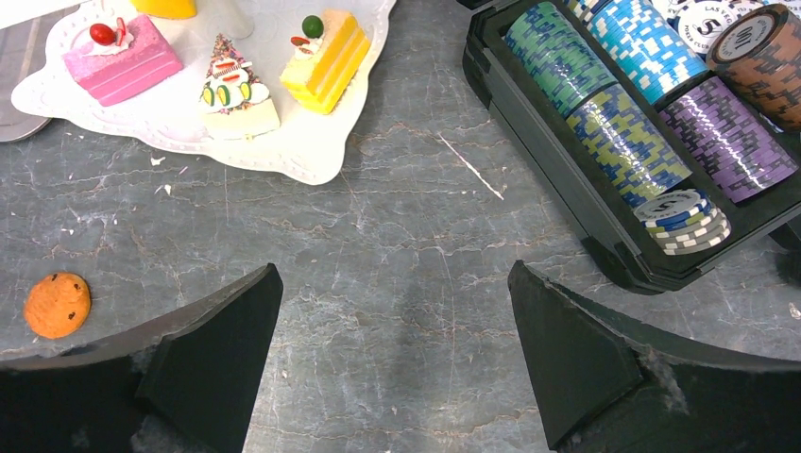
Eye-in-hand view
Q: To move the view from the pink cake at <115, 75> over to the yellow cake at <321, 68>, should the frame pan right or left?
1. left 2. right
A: 2
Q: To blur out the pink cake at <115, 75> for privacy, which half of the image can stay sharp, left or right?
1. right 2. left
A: 1
